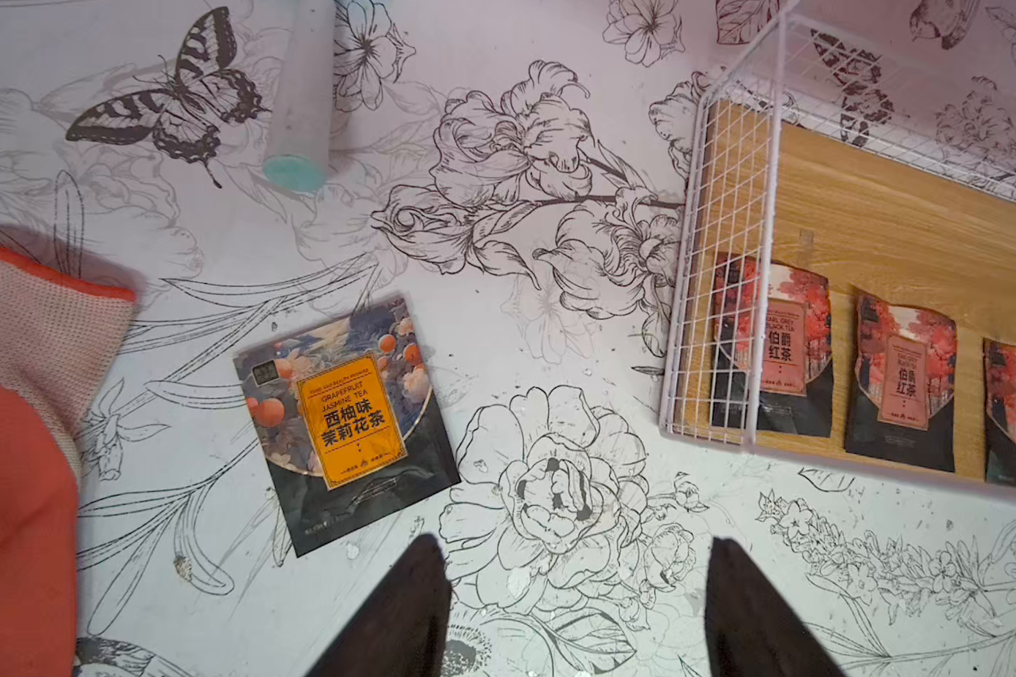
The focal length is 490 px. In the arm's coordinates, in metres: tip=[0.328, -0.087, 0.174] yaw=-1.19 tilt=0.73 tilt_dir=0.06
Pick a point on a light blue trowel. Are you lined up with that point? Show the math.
Light blue trowel: at (314, 7)
Where the gripper would land if lowered vertically: (492, 463)
Gap right in the picture ≈ -0.098 m
Gap up in the picture ≈ 0.209 m
Picture right, in the arm's axes = (cos(yaw), sin(yaw)) = (cos(-1.19), sin(-1.19)) = (0.372, -0.928)
Picture up, in the arm's axes = (-sin(yaw), cos(yaw)) = (0.928, 0.372)
Move = gap right · picture right + gap up · picture up = -0.098 · (0.372, -0.928) + 0.209 · (0.928, 0.372) = (0.157, 0.169) m
New position = tip + move = (0.328, -0.087) + (0.157, 0.169) = (0.485, 0.082) m
Distance to move = √(0.157² + 0.169²) = 0.231 m
Lined up (within 0.02 m)? 0.231 ≥ 0.02, so no
